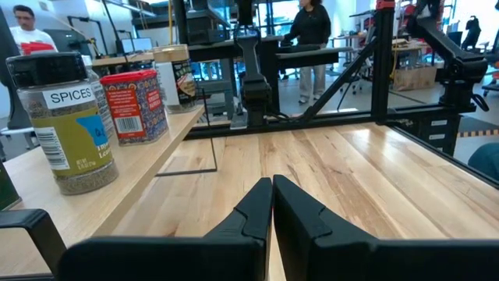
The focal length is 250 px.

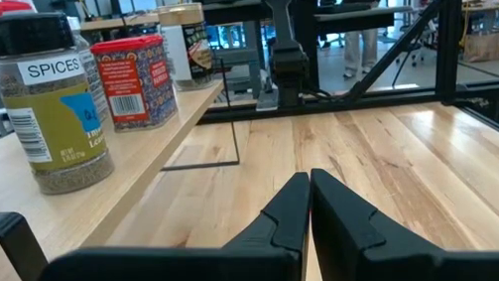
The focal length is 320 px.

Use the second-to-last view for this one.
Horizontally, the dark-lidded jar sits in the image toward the left.
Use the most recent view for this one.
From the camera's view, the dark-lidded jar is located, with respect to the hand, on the left.
